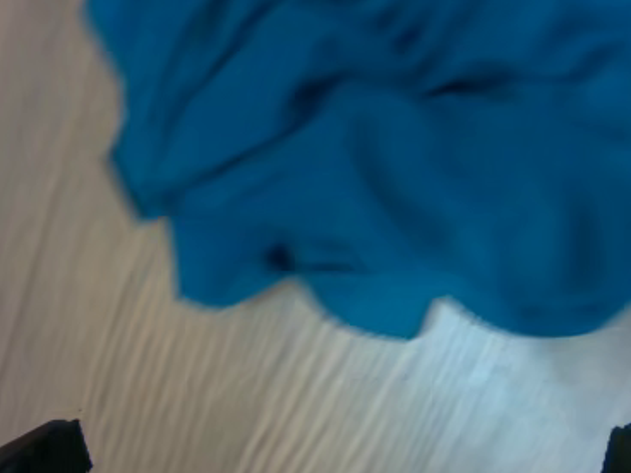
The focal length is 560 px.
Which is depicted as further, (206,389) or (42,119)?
(42,119)

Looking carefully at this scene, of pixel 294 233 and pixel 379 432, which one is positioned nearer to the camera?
pixel 294 233

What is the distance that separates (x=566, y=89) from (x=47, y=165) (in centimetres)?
33.6

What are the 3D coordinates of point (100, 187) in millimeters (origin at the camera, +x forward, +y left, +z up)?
(375, 141, 32)

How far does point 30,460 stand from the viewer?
0.080m

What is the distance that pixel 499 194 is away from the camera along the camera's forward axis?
9.43 inches

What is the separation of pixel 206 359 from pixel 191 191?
0.349ft

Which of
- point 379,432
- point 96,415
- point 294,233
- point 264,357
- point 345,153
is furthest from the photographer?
point 96,415

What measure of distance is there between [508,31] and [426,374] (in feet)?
0.552

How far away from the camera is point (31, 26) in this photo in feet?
1.308

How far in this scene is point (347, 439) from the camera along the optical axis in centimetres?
30.0

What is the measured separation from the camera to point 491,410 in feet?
0.870

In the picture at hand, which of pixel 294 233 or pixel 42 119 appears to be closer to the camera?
pixel 294 233

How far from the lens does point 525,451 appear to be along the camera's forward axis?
0.847 feet

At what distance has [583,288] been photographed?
0.763 feet

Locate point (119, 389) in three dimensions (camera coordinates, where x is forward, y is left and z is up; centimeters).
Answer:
(37.4, 13.0, -10.2)

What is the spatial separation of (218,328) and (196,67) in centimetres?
14.9

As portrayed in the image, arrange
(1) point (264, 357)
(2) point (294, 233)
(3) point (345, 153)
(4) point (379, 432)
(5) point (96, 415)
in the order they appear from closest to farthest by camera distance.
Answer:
(3) point (345, 153) < (2) point (294, 233) < (4) point (379, 432) < (1) point (264, 357) < (5) point (96, 415)

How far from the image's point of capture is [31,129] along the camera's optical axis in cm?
40.3

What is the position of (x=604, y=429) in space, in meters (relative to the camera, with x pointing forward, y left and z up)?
(0.242, -0.131, -0.087)

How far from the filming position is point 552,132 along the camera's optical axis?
0.237 metres

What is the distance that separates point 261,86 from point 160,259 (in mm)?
143

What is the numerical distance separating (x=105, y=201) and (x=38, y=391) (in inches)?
6.05
